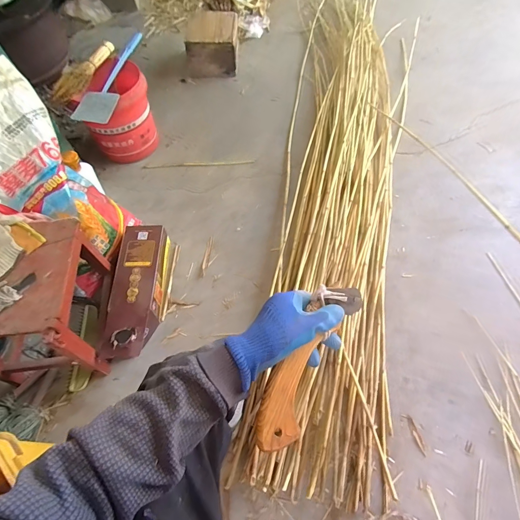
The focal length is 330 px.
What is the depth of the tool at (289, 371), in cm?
40.9
